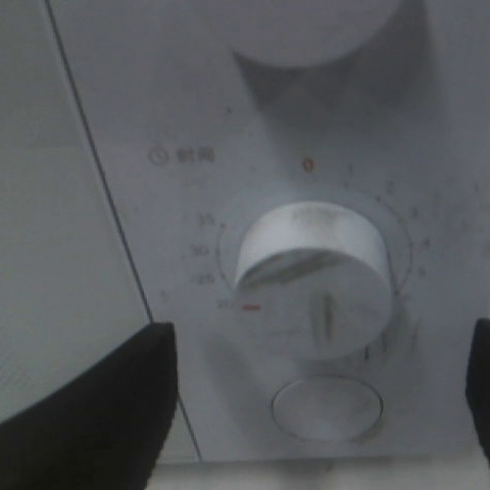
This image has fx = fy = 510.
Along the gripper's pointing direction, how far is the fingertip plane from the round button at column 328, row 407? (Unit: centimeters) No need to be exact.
Estimated 3 centimeters.

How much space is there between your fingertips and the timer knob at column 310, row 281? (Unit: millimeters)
22 millimeters in a straight line.

